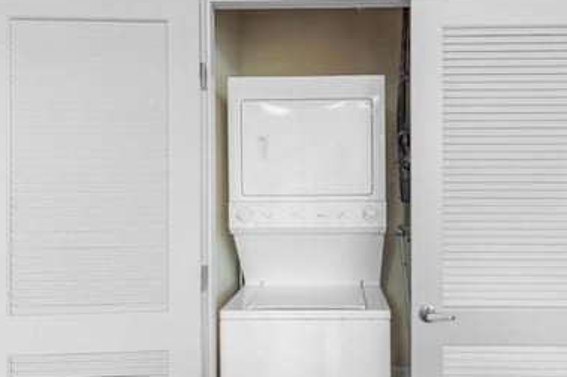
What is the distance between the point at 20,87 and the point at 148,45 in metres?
0.46

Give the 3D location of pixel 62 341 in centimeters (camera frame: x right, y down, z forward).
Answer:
(-77, 54, 200)

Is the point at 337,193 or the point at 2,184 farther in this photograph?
the point at 337,193

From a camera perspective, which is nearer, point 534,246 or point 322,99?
point 534,246

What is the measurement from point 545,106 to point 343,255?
1196mm

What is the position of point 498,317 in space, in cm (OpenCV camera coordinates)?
(80, 48, 197)

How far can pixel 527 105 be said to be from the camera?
1965mm

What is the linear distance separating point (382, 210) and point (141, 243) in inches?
45.6

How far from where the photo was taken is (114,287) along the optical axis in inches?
78.9

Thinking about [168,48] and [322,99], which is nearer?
[168,48]

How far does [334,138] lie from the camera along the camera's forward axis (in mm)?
2622

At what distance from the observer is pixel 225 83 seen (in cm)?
290

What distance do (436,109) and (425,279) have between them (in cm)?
63

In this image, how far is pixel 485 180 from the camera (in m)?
1.99

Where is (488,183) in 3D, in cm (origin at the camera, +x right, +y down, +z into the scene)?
(76, -2, 199)

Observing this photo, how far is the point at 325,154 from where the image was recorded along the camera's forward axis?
8.63ft

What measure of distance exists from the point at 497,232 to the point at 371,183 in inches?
29.5

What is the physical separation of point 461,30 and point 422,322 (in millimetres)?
1097

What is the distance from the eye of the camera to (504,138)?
1.98 m

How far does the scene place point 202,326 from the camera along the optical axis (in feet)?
6.80

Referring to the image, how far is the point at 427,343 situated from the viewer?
2.02 m
